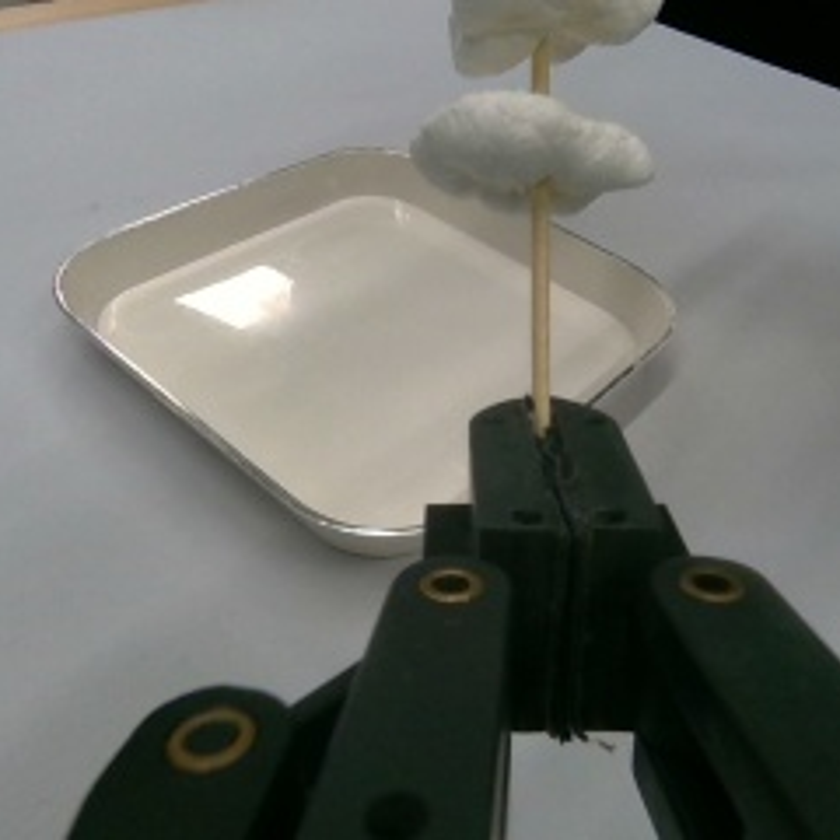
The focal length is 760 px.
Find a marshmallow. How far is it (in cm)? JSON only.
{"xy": [502, 141], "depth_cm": 10.0}
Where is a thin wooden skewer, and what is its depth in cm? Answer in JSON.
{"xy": [544, 47], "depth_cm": 11.9}
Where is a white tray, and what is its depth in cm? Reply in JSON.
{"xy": [306, 306], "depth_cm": 24.9}
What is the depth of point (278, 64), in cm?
39.6
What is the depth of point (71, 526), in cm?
18.1
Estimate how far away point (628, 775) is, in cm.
15.5
